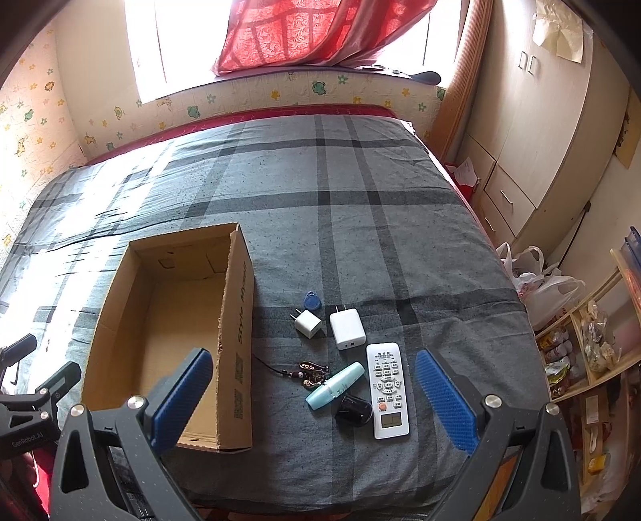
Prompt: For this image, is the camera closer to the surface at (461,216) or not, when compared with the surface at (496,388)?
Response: No.

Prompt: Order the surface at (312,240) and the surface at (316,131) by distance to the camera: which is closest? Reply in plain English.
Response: Going with the surface at (312,240).

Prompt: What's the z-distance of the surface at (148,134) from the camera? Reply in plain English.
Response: Close to 105.7 centimeters.

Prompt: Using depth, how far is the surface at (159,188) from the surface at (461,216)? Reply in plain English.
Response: About 84.6 centimeters apart.

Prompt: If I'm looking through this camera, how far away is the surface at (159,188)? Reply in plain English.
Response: Approximately 61.9 centimeters.

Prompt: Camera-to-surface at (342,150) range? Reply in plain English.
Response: About 67.4 centimeters from the camera.

